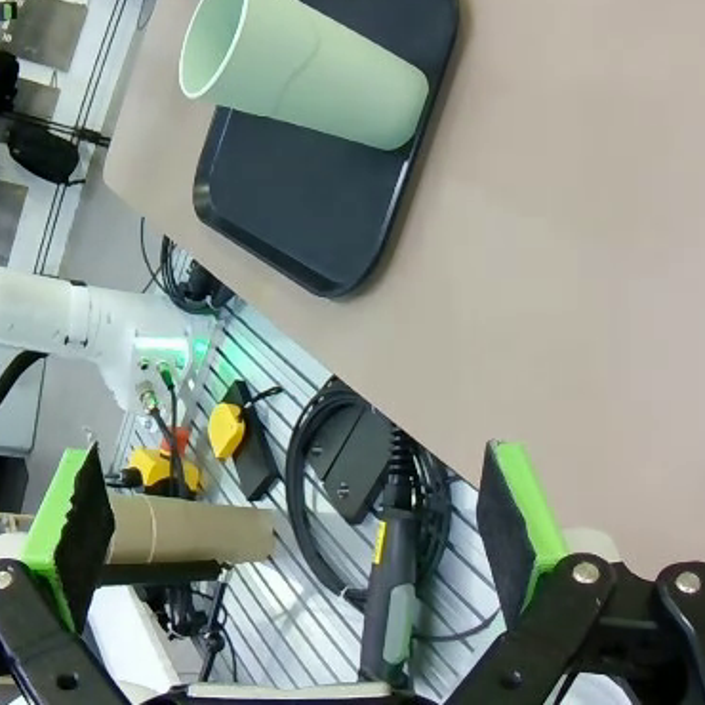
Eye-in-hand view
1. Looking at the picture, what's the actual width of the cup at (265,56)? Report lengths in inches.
2.8 in
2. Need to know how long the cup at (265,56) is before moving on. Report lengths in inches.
6.7 in
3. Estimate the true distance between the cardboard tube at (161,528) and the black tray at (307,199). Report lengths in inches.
15.0 in
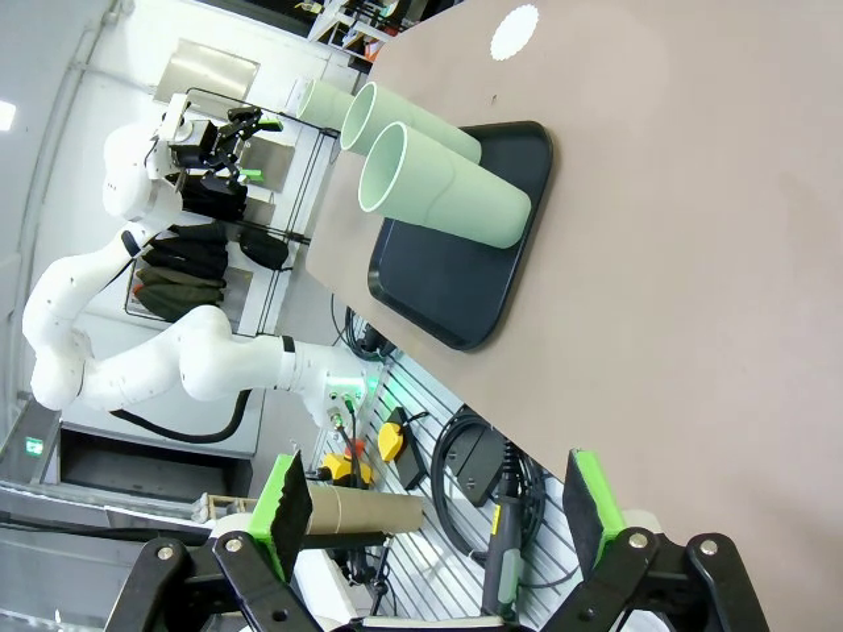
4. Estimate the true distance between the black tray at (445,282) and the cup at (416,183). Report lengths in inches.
8.0 in
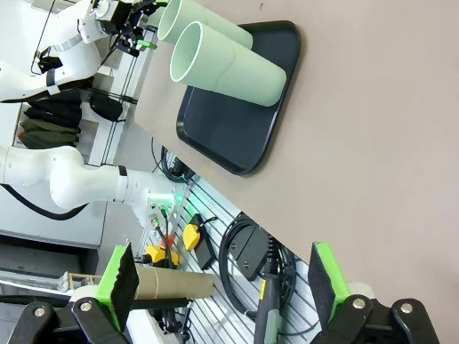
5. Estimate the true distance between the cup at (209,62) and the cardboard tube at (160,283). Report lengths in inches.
20.2 in
